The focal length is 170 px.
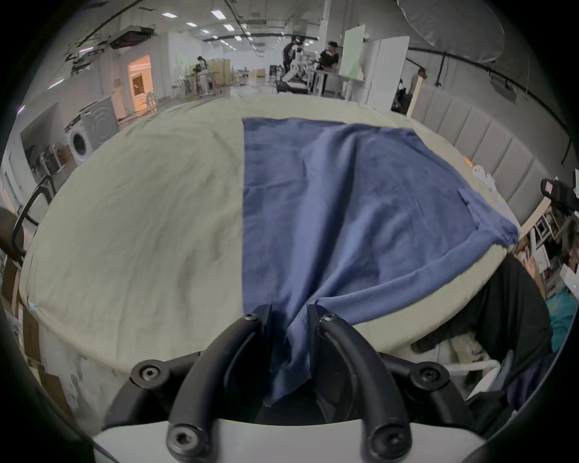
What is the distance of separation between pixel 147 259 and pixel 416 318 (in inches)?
10.42

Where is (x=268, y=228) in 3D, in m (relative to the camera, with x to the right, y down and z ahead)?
(-0.021, -0.004, 0.166)

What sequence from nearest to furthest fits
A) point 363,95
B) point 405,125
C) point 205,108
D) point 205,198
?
point 205,198, point 205,108, point 405,125, point 363,95

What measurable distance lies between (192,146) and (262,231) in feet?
0.825

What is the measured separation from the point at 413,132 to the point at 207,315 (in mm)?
647

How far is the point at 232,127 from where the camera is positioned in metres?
0.331

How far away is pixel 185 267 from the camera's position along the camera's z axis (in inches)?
5.24

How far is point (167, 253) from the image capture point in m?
0.139

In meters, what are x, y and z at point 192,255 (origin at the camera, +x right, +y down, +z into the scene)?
(-0.089, 0.022, 0.140)

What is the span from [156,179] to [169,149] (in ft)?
0.355

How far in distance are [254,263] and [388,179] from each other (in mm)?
243

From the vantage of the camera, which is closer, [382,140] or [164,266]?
[164,266]

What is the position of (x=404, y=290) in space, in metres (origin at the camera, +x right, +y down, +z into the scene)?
(0.108, 0.055, 0.133)

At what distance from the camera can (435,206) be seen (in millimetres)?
218

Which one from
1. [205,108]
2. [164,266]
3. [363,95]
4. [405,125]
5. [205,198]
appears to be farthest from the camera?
[363,95]

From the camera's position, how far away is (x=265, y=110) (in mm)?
446

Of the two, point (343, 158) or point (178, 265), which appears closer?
point (178, 265)

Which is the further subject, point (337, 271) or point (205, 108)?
point (205, 108)

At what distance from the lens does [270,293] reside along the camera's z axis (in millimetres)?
128

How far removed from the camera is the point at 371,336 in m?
0.110

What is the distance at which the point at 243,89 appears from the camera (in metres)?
3.964

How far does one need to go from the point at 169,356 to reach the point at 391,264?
216 millimetres

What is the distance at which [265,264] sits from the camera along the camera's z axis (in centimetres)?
14.3
